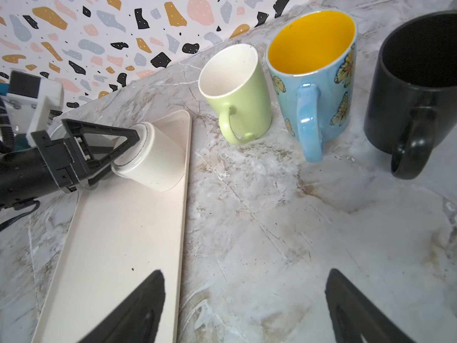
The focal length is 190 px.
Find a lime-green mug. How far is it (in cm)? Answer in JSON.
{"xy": [236, 95], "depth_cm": 21.8}
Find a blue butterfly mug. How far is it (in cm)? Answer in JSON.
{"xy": [313, 77], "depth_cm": 16.8}
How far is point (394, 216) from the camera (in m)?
0.199
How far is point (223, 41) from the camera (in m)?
0.492
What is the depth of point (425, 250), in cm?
18.0
